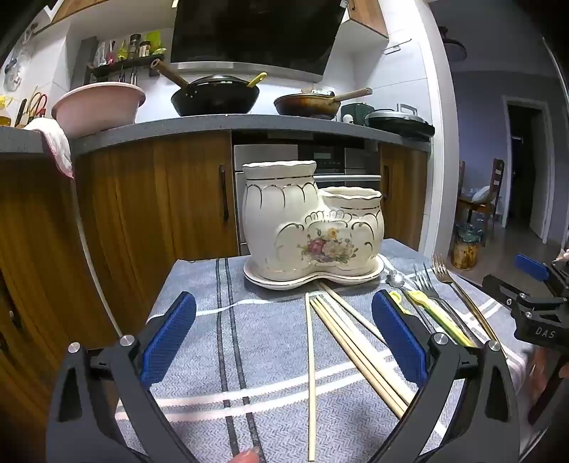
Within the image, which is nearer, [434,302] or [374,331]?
[374,331]

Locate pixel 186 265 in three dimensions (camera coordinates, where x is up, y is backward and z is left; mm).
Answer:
(-53, -339, 160)

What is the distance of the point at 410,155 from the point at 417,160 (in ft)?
0.232

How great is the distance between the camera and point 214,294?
0.848 ft

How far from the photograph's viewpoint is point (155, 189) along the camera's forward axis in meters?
0.496

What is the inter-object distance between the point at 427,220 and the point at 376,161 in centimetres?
54.4

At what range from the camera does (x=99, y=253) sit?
1.507ft

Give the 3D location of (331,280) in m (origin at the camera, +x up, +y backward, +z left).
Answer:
(-0.058, -0.261, -0.061)

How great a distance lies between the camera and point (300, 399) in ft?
0.413

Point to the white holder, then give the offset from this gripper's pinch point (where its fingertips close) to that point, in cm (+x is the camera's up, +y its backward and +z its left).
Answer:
(309, 221), offset (4.8, -9.8, -2.9)

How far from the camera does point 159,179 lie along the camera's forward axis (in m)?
0.494

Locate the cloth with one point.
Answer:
[199,321]

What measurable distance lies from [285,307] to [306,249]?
0.069 m

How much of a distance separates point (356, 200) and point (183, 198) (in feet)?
1.531

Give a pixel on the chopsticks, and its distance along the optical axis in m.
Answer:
[341, 335], 0.187 m

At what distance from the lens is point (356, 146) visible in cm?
75.3

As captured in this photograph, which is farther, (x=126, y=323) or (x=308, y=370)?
(x=126, y=323)

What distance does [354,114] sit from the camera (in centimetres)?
112.6

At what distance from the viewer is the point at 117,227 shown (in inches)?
18.51

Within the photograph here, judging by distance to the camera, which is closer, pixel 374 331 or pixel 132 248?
pixel 374 331
